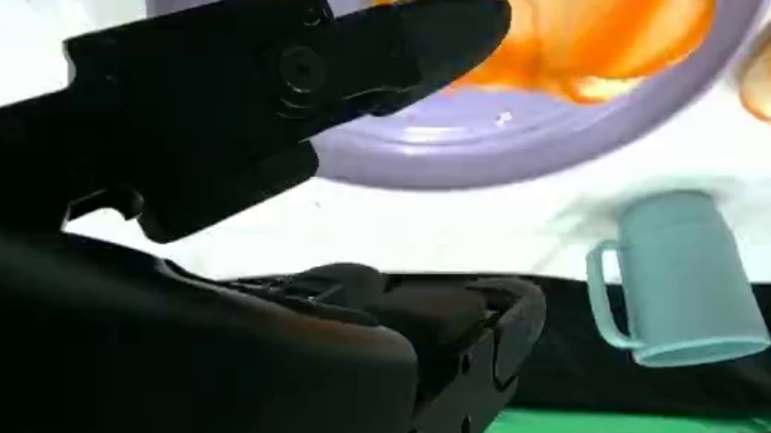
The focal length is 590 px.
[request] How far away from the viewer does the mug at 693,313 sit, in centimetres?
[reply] 33 cm
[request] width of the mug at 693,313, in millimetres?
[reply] 93 mm
